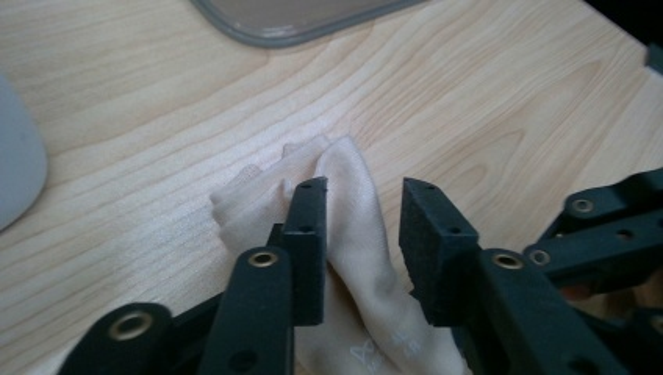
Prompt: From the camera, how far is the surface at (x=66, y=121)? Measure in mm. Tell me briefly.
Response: Relative to the camera, the surface at (x=66, y=121) sits at a depth of 139 millimetres.

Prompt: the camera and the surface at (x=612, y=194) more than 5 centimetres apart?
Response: yes

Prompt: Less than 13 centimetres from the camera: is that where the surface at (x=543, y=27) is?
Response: no

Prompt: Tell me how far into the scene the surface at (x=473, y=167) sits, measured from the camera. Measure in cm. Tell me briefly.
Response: The z-distance from the camera to the surface at (x=473, y=167) is 18.6 centimetres.

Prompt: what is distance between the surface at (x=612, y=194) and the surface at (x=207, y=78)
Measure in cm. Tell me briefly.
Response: The distance separating the surface at (x=612, y=194) and the surface at (x=207, y=78) is roughly 17.3 centimetres.

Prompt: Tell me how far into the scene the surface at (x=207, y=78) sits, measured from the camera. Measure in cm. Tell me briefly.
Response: From the lens, the surface at (x=207, y=78) is about 16.9 centimetres away.

